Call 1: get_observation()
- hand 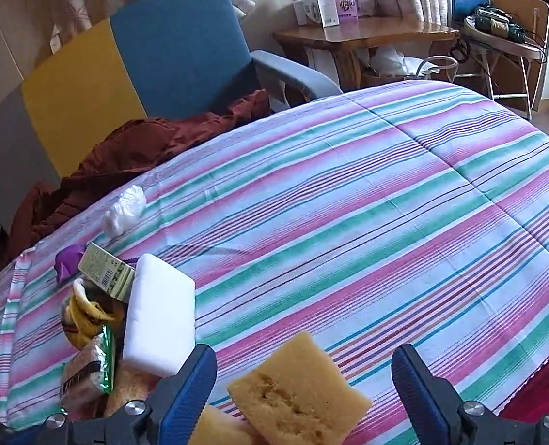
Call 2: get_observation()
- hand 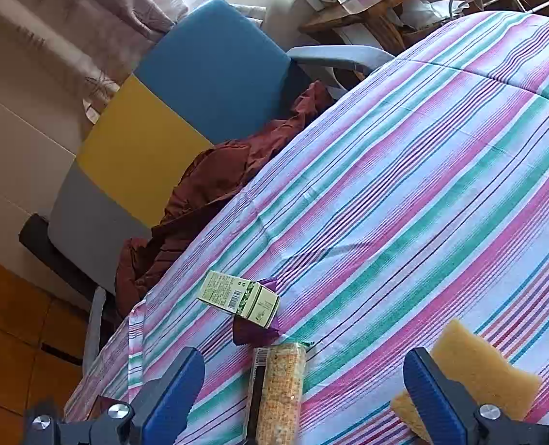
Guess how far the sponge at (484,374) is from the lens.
100 mm

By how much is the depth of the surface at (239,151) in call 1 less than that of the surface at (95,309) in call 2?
577 mm

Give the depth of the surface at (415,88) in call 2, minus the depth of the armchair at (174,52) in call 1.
-463 mm

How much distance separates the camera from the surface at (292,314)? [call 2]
265 mm

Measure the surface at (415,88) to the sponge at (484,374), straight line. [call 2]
349 mm

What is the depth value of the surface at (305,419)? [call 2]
190 mm

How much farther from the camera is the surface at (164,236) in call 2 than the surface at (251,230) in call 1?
328 mm

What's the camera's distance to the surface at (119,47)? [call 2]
866 mm

